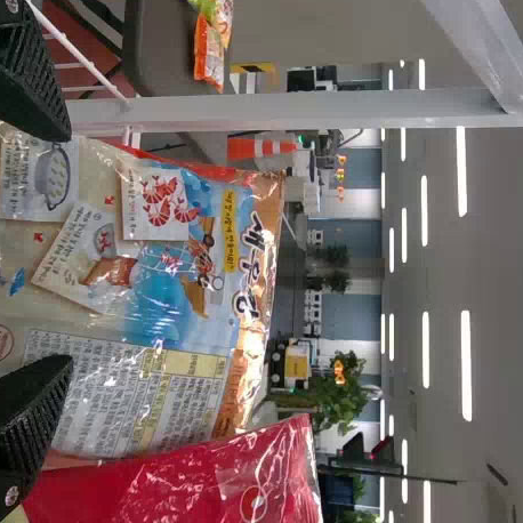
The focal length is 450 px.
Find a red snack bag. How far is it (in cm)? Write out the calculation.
Location: (255, 476)
Edges: (66, 469), (314, 469)
Span in the image = 314 - 66 = 248 px
Actual span: about 11.3 cm
Depth = focal length * actual span / span in the image = 450 * 11.3 / 248 = 20.5 cm
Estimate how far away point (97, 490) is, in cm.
18.1
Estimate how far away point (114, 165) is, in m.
0.20
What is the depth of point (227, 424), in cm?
21.1
